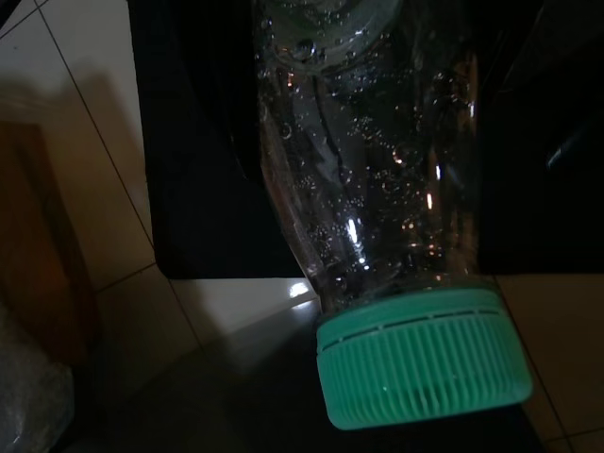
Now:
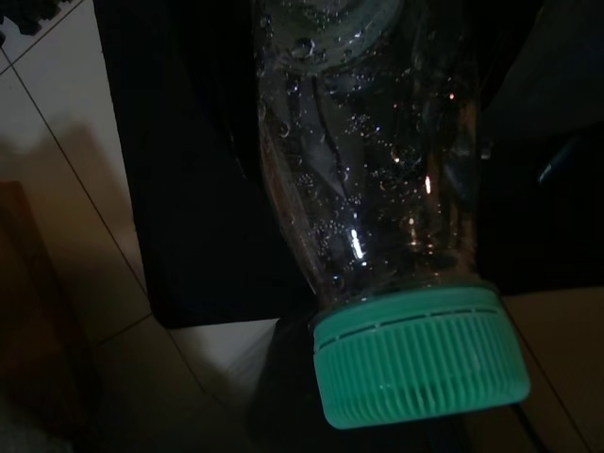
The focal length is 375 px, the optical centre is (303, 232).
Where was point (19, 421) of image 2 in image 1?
[25, 341]
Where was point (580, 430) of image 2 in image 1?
[557, 413]
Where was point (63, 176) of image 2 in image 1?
[81, 123]
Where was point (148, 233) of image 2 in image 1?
[158, 185]
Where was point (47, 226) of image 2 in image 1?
[62, 170]
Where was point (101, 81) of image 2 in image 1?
[124, 30]
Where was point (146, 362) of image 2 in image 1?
[147, 310]
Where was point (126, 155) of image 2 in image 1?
[143, 106]
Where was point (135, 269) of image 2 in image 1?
[143, 219]
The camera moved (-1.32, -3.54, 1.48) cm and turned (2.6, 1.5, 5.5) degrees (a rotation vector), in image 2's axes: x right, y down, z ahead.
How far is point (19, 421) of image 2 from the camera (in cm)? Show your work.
Match in image 1: (25, 341)
Lens distortion: small
Without the rotation = (25, 341) rotated by (-2.6, -1.5, -5.5) degrees = (18, 390)
Shift in y = 390 − 421 = -31 px
Pixels from centre = 390 − 232 = 158 px
Depth = (focal length × move down − pixels from centre × move ahead) ÷ shift = (375 × (-3.54) − 158 × 1.48) ÷ (-31) = (-1327.5 − 233.84) ÷ (-31) = -1561.34 ÷ (-31) = 50.4 cm
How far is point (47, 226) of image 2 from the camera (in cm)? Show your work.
Match in image 1: (62, 170)
Lens distortion: small
Without the rotation = (62, 170) rotated by (-2.6, -1.5, -5.5) degrees = (45, 210)
Shift in y = 210 − 226 = -16 px
Pixels from centre = 210 − 232 = -22 px
Depth = (focal length × move down − pixels from centre × move ahead) ÷ shift = (375 × (-3.54) − (-22) × 1.48) ÷ (-16) = (-1327.5 − (-32.56)) ÷ (-16) = -1294.94 ÷ (-16) = 80.9 cm
